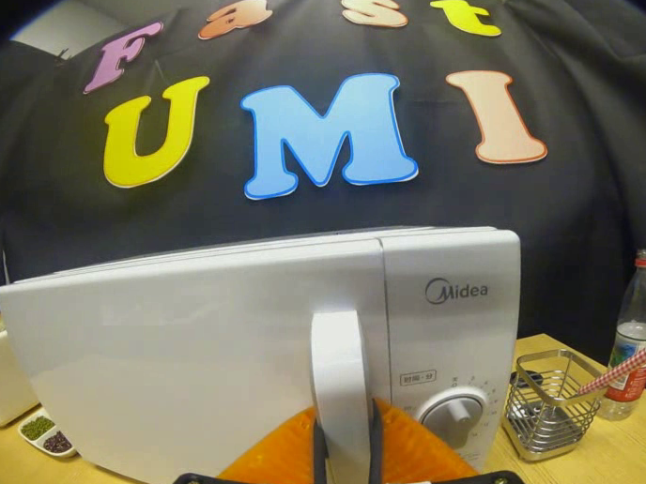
Point (157, 114) lies at roughly 24 in from the camera.
The image puts the microwave at pixel (264, 349) at a depth of 5 in.
Of point (268, 59) and point (312, 461), the one sitting further away is point (268, 59).
Measured in 3D, the distance from the microwave at pixel (264, 349) to point (157, 114) is 29 in.
Between point (126, 435) and point (218, 143), the more distant from the lens is point (218, 143).
Point (117, 244) has a depth from the camera of 23 in.
Point (208, 228) sits 23 in from the camera.
